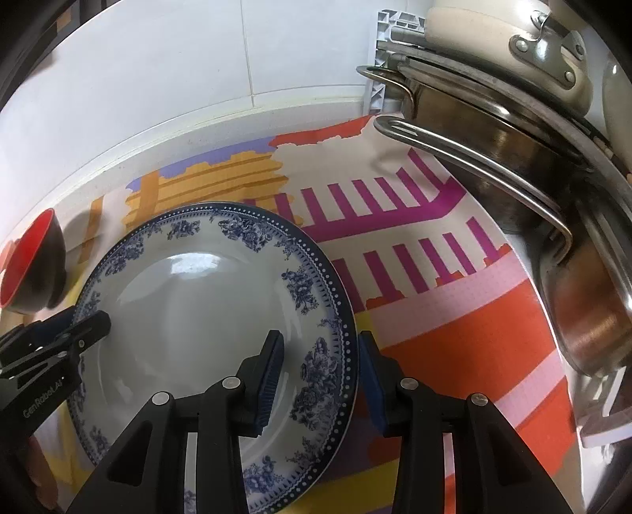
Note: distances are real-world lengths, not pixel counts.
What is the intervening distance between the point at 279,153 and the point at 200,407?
230 mm

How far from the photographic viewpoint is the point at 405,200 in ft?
0.628

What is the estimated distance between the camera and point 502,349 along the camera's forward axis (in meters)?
0.119

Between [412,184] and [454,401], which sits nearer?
[454,401]

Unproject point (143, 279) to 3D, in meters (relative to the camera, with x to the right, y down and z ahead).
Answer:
(-0.129, 0.005, 0.145)

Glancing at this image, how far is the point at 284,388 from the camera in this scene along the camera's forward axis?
0.347ft

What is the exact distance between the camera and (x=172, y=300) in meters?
0.138

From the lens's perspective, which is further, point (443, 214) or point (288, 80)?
point (288, 80)

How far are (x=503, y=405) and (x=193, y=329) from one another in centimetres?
19.3

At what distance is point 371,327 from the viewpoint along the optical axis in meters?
0.133

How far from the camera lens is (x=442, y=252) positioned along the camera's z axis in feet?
0.531

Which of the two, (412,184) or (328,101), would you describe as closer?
(412,184)

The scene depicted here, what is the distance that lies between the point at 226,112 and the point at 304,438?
0.960ft

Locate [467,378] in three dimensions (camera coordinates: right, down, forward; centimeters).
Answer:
(8.4, 6.1, 11.2)

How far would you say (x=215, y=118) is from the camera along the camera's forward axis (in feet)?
0.687

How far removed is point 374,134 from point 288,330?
8.32 inches

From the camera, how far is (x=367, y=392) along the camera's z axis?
8.7 centimetres
